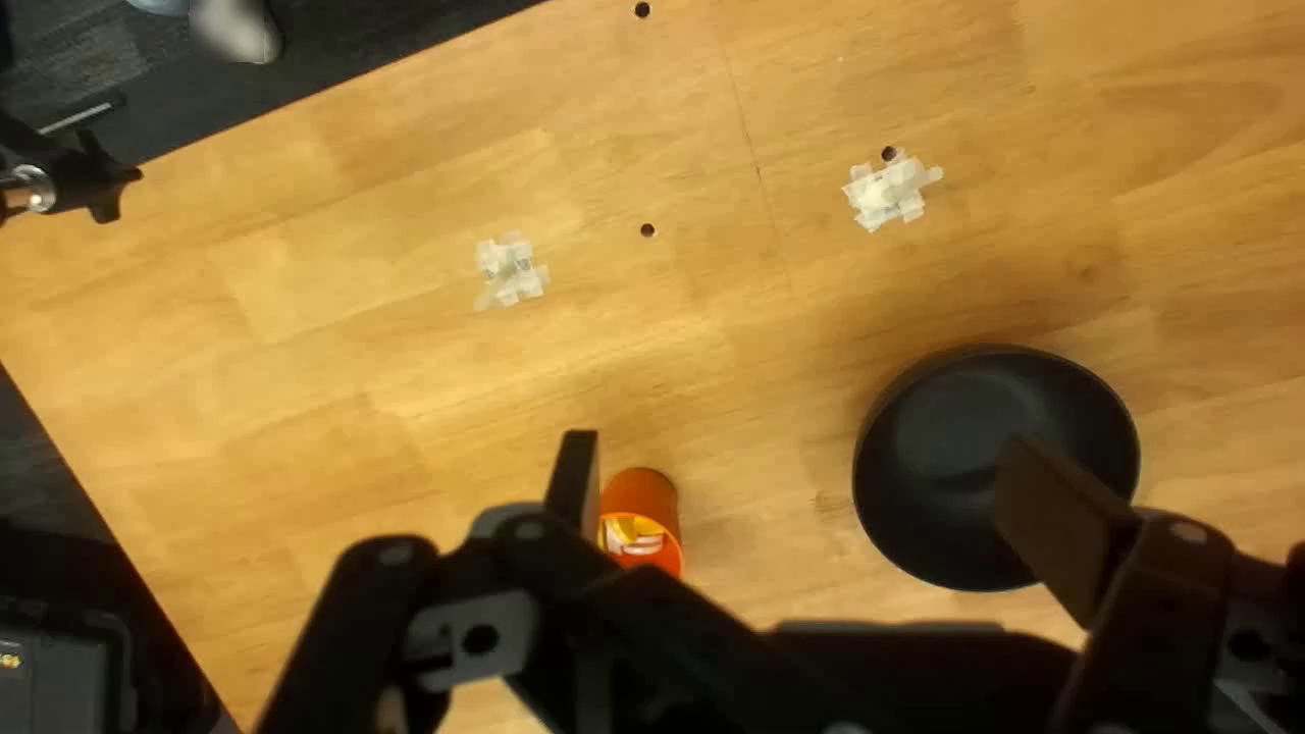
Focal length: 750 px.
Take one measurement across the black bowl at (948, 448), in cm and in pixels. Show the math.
Actual span ≈ 17.2 cm
Opposite edges: (883, 554), (1089, 371)
Span in the image = √((1089 − 883)² + (554 − 371)²) = 276 px
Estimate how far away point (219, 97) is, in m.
1.311
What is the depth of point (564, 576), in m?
0.104
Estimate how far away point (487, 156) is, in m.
0.497
